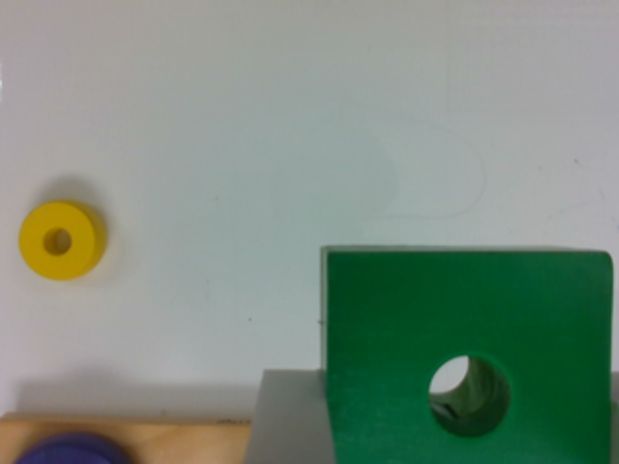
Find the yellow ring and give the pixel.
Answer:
(62, 238)

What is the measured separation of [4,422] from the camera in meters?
0.344

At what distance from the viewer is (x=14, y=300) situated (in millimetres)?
361

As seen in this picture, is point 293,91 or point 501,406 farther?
point 293,91

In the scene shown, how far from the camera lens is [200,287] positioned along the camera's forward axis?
0.362 meters

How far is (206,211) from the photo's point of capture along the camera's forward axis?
0.362 meters

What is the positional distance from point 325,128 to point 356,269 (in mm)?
264

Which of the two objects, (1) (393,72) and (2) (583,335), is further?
(1) (393,72)

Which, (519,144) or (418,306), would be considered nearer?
(418,306)

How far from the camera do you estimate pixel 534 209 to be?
36.7cm

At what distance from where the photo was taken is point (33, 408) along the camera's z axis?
0.362m

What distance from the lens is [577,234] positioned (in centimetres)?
36.8

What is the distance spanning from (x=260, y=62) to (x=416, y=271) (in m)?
0.280

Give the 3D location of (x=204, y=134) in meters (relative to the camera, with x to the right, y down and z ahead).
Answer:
(-0.065, -0.059, 0.361)

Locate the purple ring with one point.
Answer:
[72, 453]

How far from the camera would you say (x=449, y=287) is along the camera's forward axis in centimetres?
10.8

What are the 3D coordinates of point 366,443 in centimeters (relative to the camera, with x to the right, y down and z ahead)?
(1.0, 3.9, 11.0)

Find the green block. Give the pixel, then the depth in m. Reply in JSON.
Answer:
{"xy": [463, 339], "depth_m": 0.109}

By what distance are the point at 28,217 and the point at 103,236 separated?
0.042 m

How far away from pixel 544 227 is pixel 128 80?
268mm
